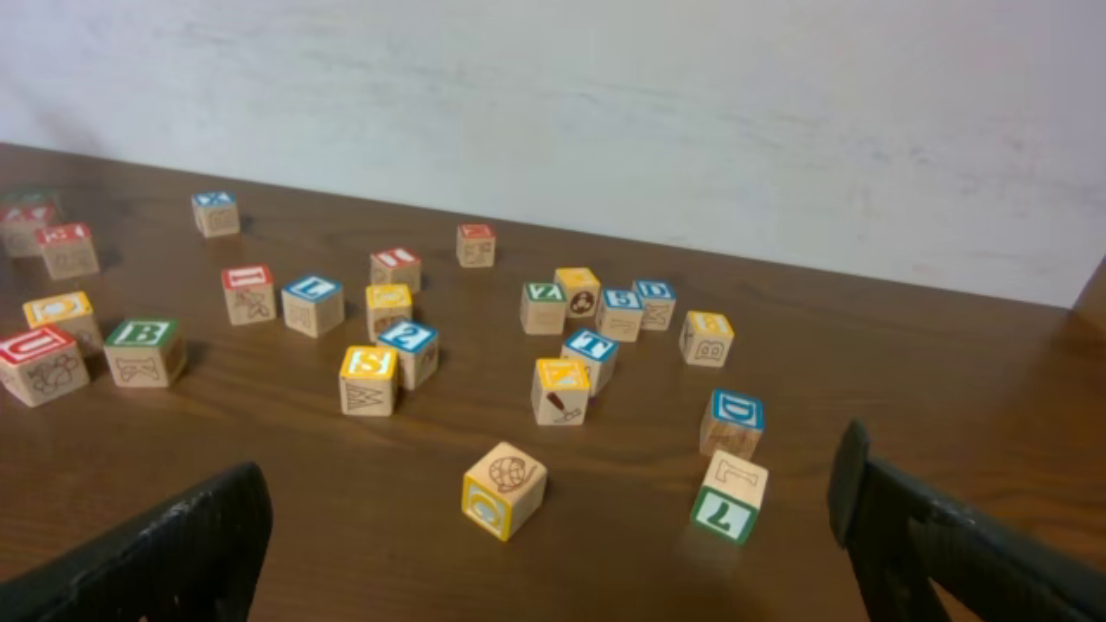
true width of the skewed yellow cube @ (367, 377) (millimeters) ... 30
the skewed yellow cube @ (367, 377) depth value (millimeters) ... 322
